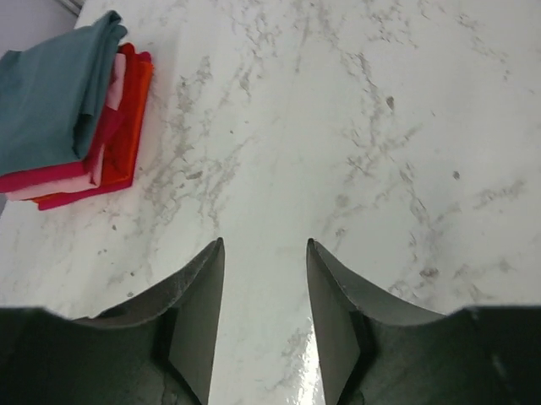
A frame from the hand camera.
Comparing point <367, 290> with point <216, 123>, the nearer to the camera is point <367, 290>.
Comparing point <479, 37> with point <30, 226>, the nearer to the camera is point <479, 37>.
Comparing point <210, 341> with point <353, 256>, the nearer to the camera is point <210, 341>.
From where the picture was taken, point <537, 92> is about 25.9 centimeters away.
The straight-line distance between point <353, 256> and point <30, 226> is 56.3 centimeters.
